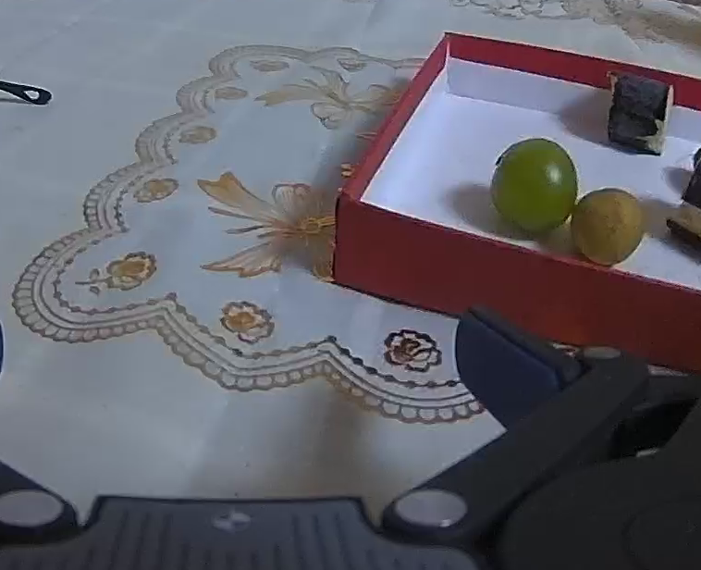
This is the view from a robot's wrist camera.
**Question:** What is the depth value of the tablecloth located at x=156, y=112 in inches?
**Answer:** 13.0 inches

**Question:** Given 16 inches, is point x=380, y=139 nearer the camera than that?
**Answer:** Yep

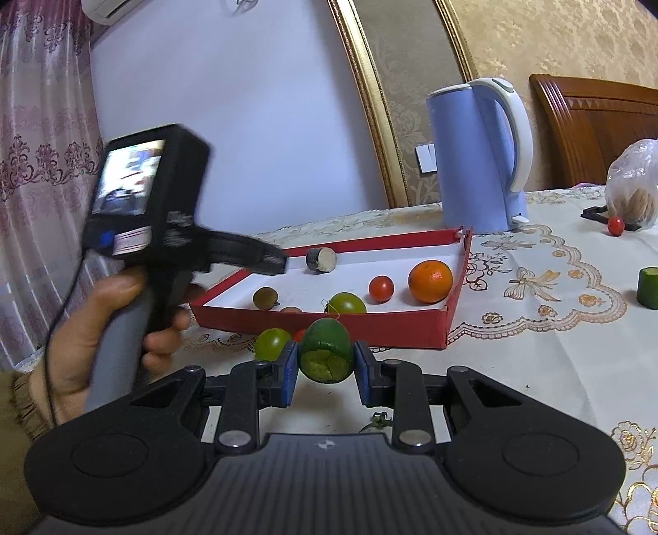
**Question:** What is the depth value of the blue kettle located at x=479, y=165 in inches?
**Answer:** 15.3 inches

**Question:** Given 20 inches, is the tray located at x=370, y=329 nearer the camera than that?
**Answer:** Yep

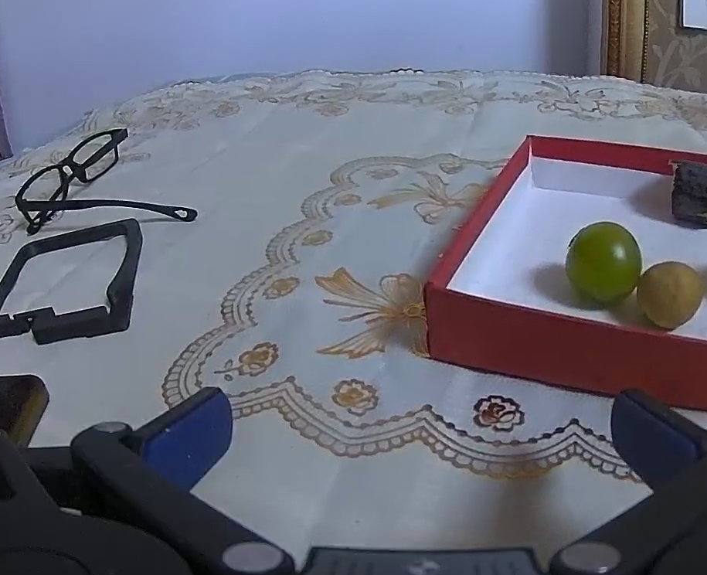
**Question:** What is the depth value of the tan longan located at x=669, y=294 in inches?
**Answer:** 8.2 inches

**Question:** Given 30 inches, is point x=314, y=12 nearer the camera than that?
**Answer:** Nope

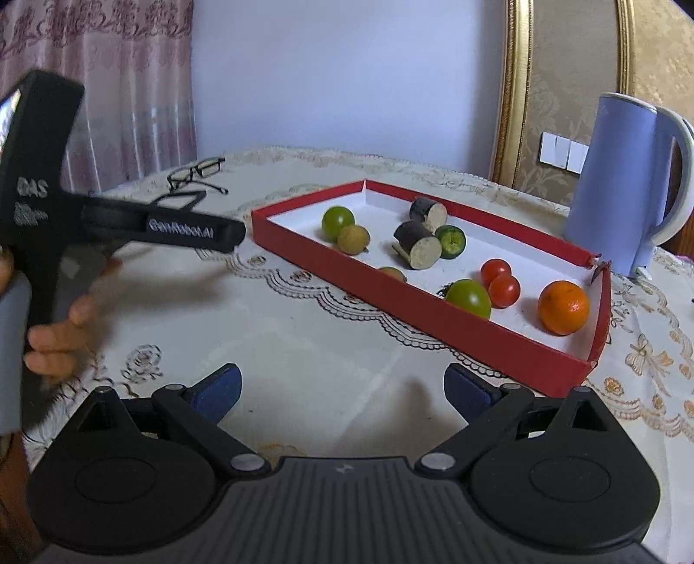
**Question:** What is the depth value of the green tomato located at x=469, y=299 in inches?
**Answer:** 7.8 inches

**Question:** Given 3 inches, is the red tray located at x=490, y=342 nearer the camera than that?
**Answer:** Nope

